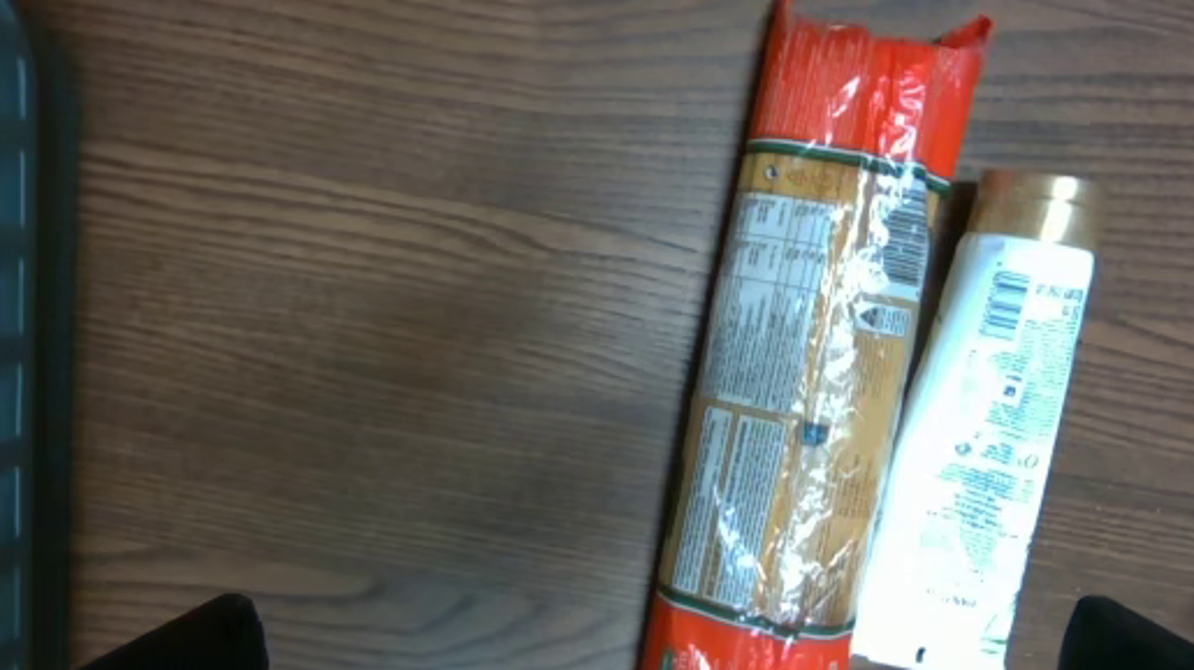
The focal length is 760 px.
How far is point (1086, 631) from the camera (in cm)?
8.9
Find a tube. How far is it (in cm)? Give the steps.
Pixel: (977, 439)
Opposite edges: (907, 404), (1054, 437)
Span in pixels = sqrt((1054 - 907)**2 + (437 - 404)**2) = 151 px
Physical span ~ 5.7 cm
Distance = focal length * physical span / span in pixels = 760 * 5.7 / 151 = 28.7 cm
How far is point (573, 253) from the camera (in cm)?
31.4
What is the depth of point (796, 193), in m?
0.28
